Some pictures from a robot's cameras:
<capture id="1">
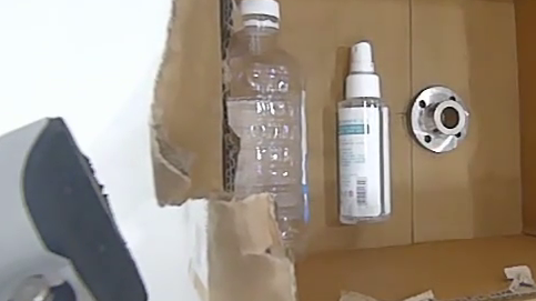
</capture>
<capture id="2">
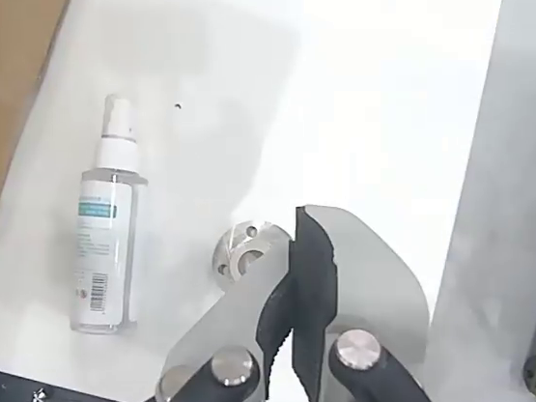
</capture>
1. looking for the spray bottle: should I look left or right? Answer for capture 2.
left
